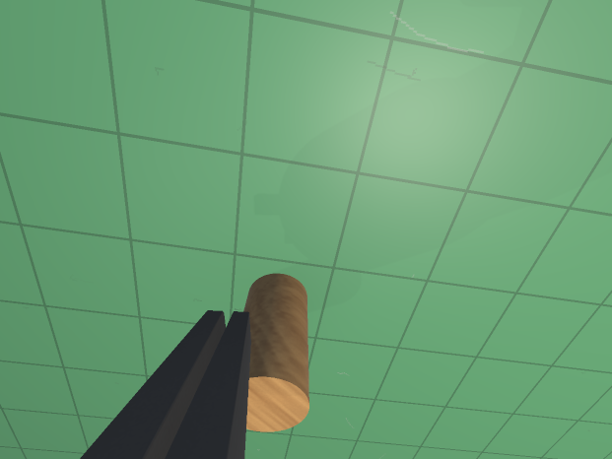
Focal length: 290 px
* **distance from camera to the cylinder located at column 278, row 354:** 11 centimetres
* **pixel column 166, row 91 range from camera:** 12 centimetres
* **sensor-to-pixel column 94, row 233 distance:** 15 centimetres
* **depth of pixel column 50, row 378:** 20 centimetres
